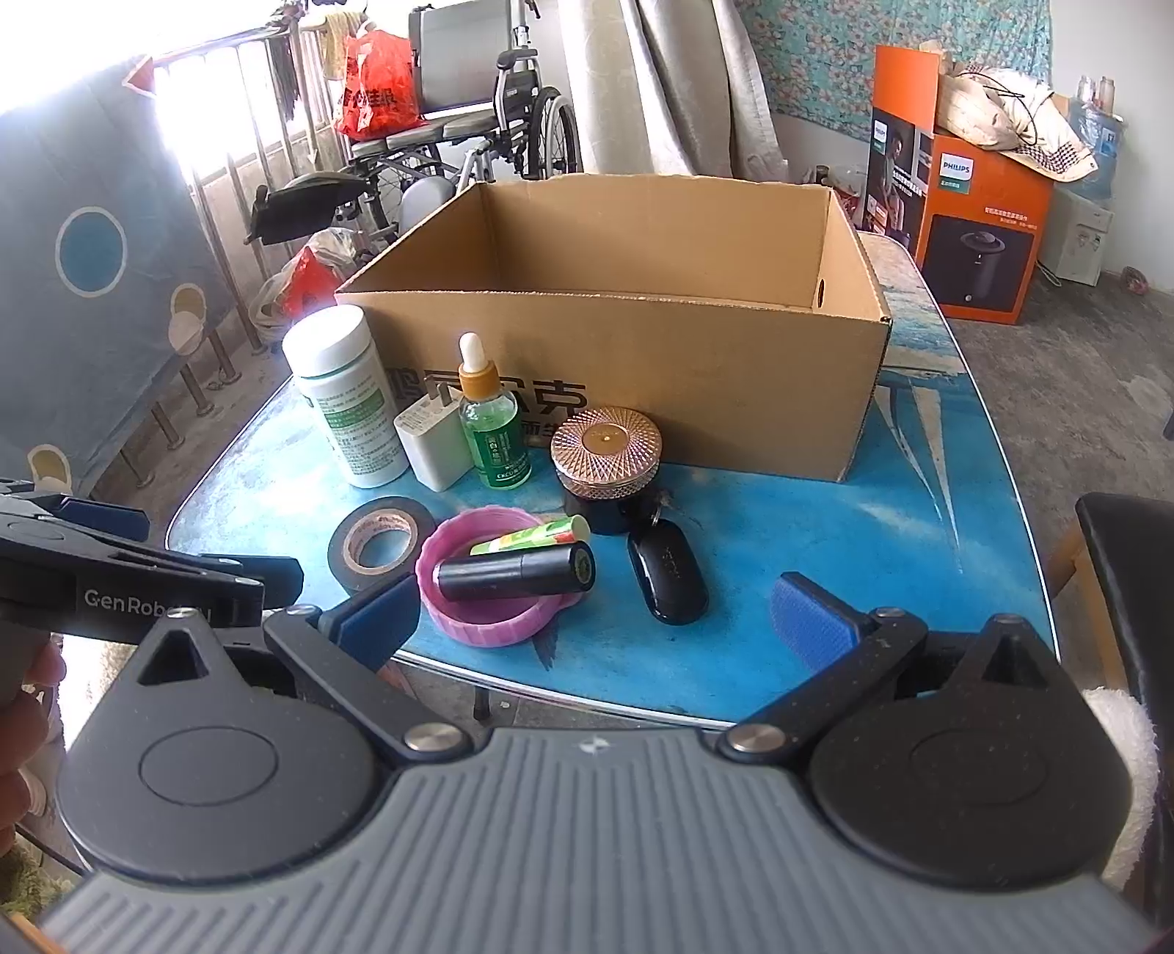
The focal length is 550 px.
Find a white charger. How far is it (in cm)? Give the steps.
Location: (434, 439)
Endpoints: (421, 396), (457, 481)
Size in the image = √((457 − 421)² + (481 − 396)²) = 92 px
Physical size ≈ 5.7 cm
Depth = focal length × physical size ÷ size in the image = 550 × 5.7 ÷ 92 = 34.1 cm
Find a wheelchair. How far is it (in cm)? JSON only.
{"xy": [469, 125], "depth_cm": 124.7}
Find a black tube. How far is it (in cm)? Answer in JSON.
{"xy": [513, 573], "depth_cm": 24.7}
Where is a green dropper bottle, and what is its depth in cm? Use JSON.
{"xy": [493, 434], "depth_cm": 30.0}
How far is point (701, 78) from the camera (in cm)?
115.3
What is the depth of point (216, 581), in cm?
13.3
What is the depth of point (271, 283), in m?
1.439
